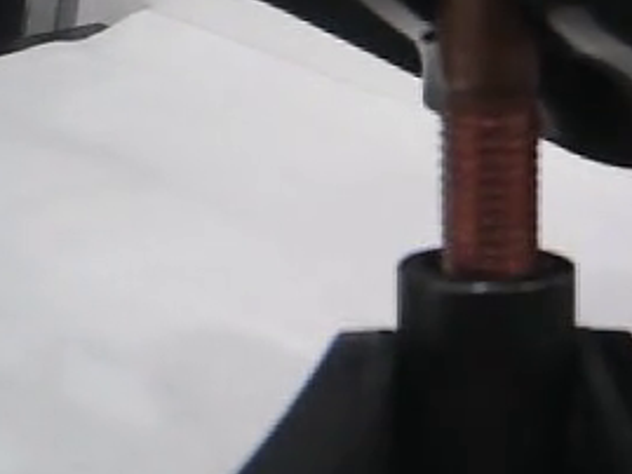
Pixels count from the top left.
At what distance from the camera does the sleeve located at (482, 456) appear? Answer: About 10.6 cm.
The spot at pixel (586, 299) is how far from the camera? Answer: About 56.9 cm.
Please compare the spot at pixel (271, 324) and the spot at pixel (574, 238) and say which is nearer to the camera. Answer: The spot at pixel (271, 324).
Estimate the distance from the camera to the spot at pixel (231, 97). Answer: About 73.4 cm.
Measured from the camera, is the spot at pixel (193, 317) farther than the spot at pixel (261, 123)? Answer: No.
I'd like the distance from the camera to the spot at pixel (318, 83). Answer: About 80.5 cm.
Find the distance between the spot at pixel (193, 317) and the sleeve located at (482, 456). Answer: About 36.9 cm.
